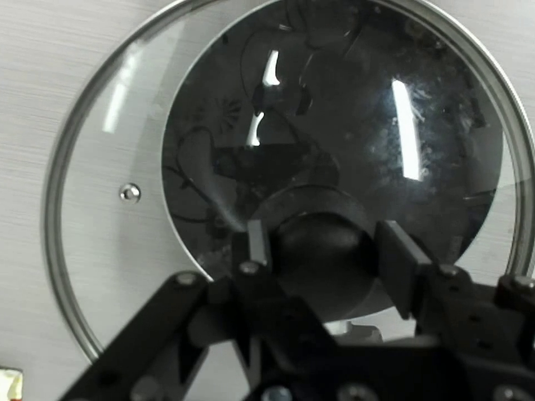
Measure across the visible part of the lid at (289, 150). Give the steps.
Physical size ≈ 24.0 cm
Endpoints: (44, 198), (521, 106)
Size in pixels = √((521 − 44)² + (198 − 106)²) = 486 px
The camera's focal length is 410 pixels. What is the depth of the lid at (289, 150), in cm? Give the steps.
Distance from the camera = focal length × physical size ÷ size in pixels = 410 × 24.0 ÷ 486 = 20.2 cm
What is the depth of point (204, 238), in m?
0.220
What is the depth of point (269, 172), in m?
0.214
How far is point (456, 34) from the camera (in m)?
0.198
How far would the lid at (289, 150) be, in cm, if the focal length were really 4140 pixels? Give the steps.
Distance from the camera = focal length × physical size ÷ size in pixels = 4140 × 24.0 ÷ 486 = 204.4 cm
